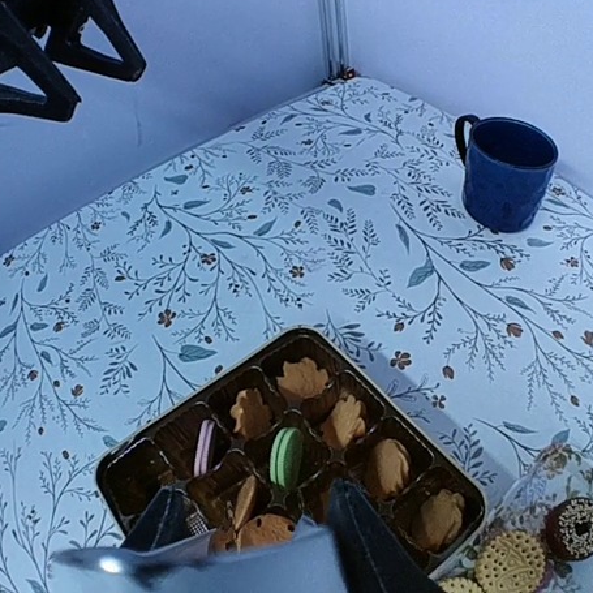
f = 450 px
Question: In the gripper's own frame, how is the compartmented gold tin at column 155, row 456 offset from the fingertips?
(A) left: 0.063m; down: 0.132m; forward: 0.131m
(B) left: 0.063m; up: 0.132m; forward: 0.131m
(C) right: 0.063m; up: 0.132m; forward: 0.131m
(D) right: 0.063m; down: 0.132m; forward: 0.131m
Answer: (A) left: 0.063m; down: 0.132m; forward: 0.131m

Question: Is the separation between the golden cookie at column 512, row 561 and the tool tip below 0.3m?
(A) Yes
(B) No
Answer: (A) Yes

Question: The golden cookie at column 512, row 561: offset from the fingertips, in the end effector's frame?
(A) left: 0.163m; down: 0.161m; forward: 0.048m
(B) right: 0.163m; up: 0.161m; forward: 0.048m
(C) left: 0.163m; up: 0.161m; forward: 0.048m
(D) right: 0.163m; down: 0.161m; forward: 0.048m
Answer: (D) right: 0.163m; down: 0.161m; forward: 0.048m

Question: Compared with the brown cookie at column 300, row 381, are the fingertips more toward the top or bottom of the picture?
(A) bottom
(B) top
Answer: (A) bottom

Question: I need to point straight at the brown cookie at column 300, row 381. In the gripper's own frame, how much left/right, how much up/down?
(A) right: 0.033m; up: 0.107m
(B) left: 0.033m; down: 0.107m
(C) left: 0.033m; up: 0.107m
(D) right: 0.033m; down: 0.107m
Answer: (D) right: 0.033m; down: 0.107m

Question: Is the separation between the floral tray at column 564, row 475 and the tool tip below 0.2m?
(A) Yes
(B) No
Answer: (B) No

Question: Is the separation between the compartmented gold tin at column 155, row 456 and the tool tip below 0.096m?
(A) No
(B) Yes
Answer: (A) No

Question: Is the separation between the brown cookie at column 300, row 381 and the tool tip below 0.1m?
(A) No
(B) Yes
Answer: (A) No

